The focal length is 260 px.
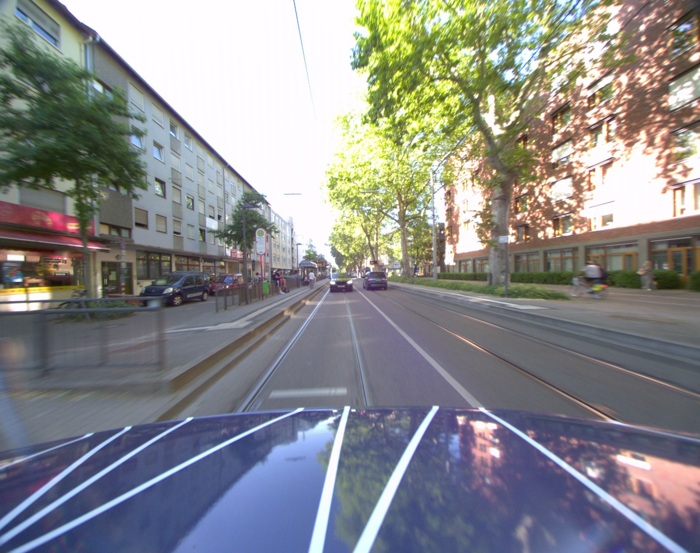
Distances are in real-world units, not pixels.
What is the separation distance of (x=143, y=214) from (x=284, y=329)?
56.2ft

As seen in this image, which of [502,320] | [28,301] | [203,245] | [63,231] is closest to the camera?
[502,320]

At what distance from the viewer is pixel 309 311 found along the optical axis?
12.0 m

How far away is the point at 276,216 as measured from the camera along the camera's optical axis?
5523 cm

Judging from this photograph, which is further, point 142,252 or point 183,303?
point 142,252

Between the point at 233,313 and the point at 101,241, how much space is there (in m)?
10.0

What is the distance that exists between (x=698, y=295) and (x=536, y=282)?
35.9ft

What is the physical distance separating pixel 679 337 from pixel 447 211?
145 ft

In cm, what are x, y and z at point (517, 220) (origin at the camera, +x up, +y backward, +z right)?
(597, -2841, 1802)

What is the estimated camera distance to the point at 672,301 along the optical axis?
11.3m

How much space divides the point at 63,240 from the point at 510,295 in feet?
67.3

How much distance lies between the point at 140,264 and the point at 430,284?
2191 cm

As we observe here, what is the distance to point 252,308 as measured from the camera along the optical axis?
1117cm

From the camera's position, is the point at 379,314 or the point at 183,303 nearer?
the point at 379,314

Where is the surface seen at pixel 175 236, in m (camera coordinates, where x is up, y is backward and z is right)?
(3.30, -21.55, -14.49)

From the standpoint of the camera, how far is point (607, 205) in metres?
18.8

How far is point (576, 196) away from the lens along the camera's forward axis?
2133 centimetres

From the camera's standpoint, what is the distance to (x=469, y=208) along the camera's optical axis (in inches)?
1537

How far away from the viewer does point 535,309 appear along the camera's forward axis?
357 inches

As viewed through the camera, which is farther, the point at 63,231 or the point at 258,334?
the point at 63,231

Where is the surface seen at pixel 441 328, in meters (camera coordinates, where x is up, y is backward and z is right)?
(-1.56, -7.92, 2.76)

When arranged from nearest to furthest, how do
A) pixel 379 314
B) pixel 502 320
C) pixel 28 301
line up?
pixel 502 320 → pixel 379 314 → pixel 28 301

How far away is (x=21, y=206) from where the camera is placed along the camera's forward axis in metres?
11.2
